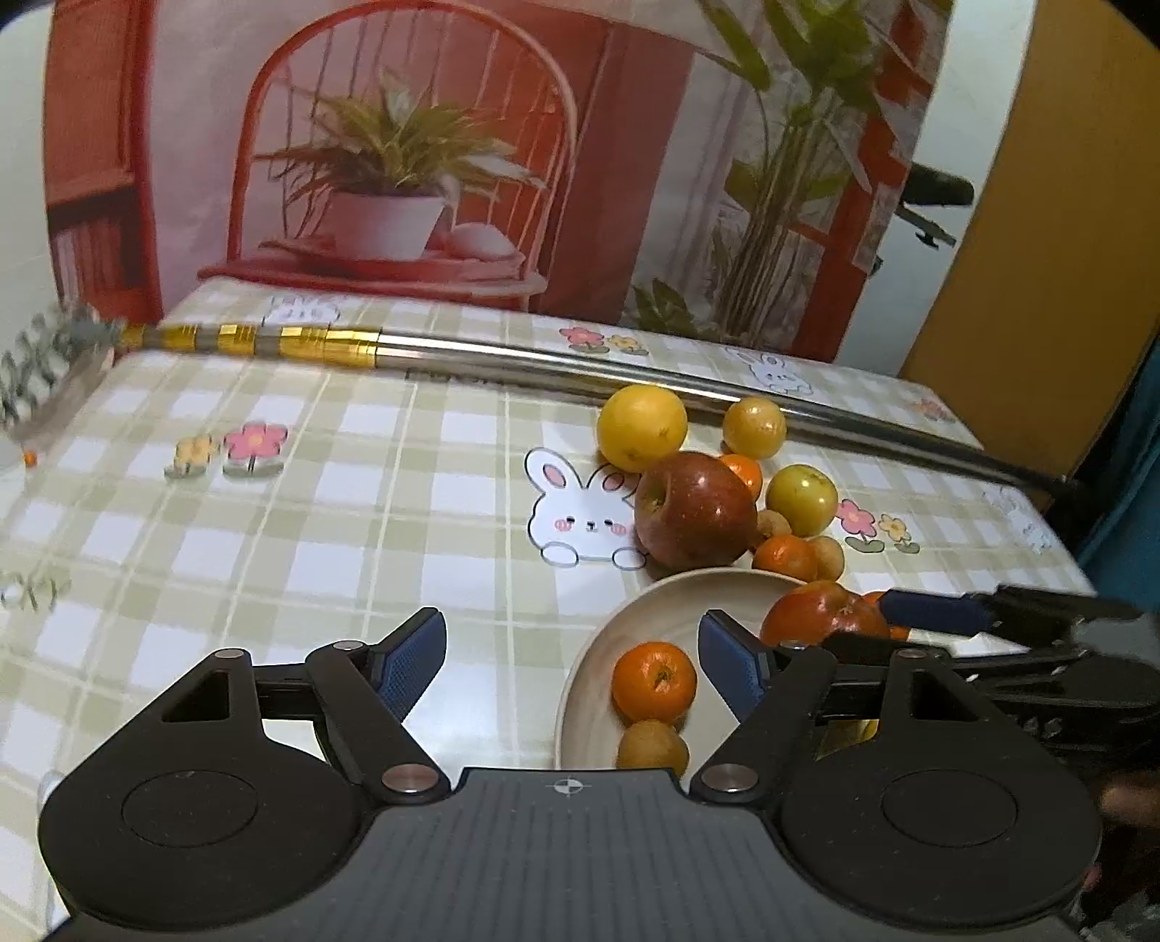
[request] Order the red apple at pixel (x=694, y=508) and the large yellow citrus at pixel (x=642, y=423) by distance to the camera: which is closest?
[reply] red apple
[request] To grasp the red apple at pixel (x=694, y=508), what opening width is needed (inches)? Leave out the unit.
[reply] 2.4
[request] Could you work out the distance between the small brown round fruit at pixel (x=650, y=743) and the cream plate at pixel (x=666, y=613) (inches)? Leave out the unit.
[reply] 2.8
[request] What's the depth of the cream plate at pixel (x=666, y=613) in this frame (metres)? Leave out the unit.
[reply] 0.237
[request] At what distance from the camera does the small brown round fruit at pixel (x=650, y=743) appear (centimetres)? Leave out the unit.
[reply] 17.9
